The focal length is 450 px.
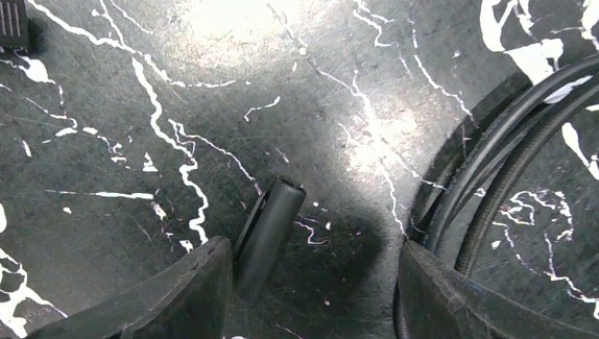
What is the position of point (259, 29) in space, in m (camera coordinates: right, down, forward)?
(-0.012, -0.043, 0.144)

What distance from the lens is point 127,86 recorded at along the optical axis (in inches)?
5.59

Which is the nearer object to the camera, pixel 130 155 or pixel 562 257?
pixel 130 155

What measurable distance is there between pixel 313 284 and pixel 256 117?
0.062 metres

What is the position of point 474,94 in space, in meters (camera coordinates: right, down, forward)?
(0.061, -0.026, 0.156)

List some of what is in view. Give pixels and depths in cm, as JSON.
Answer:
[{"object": "short black tube", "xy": [268, 220], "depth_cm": 14.9}]

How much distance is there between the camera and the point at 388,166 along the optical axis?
0.514ft

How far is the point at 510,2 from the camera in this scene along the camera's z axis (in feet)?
0.498

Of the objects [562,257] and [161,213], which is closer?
[161,213]

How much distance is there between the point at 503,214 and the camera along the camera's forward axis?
16.5 cm

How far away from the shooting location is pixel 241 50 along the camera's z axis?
0.473 ft

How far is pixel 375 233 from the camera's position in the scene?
0.526 feet

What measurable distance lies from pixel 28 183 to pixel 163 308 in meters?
0.084

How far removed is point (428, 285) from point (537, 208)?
88 mm

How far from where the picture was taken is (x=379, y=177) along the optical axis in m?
0.157

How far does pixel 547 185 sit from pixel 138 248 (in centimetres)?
14.9

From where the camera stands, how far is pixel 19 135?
141 millimetres
